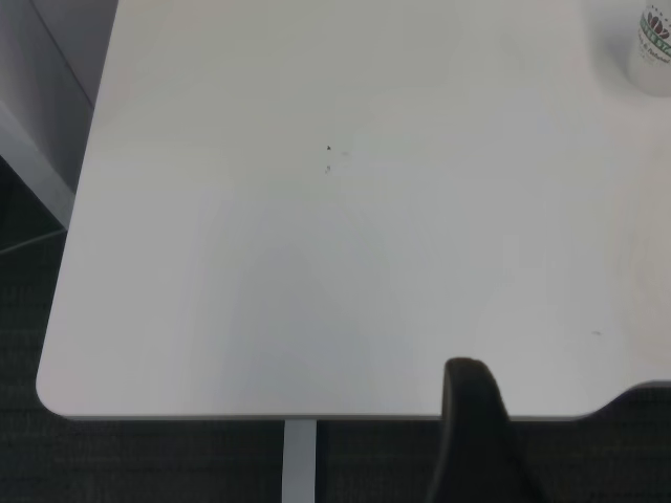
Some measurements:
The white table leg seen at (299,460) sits 1.277 meters from the camera.
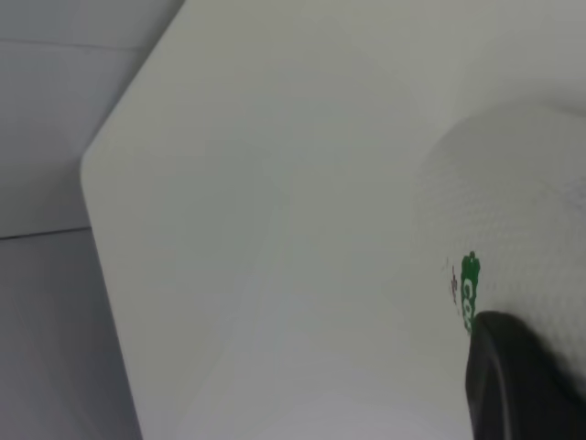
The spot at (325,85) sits 0.319 meters from the camera.
